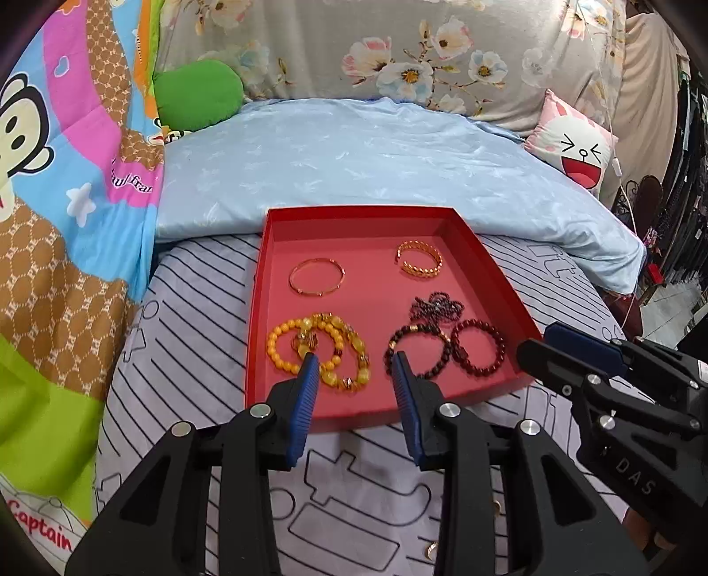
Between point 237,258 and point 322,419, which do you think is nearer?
point 322,419

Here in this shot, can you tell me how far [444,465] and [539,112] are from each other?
1328 millimetres

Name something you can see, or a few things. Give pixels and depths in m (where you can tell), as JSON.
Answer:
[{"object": "thin gold bangle", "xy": [317, 277]}, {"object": "dark bead bracelets", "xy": [446, 348]}, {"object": "red tray", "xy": [260, 309]}, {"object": "yellow bead bracelets", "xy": [318, 350]}, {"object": "bed", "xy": [199, 345], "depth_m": 0.223}, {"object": "dark beaded bow", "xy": [436, 306], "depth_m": 0.263}]

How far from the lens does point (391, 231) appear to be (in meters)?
0.350

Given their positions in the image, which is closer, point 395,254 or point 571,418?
point 571,418

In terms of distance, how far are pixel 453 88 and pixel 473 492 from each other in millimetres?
1199

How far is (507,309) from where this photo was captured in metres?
0.244

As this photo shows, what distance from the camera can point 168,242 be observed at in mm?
328

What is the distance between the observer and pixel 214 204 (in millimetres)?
320

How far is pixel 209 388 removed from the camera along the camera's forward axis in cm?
19.7

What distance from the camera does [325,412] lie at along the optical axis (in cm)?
19.5

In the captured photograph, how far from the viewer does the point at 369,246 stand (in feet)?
1.110

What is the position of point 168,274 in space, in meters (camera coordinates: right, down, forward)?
(-0.228, -0.016, 0.277)

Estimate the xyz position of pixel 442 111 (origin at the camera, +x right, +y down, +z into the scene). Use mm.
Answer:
(365, -731, 917)

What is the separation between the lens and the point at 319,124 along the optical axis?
63.4 centimetres

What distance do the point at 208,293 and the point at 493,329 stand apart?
30.5cm

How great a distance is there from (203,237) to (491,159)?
0.699 m

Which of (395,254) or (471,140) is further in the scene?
(471,140)
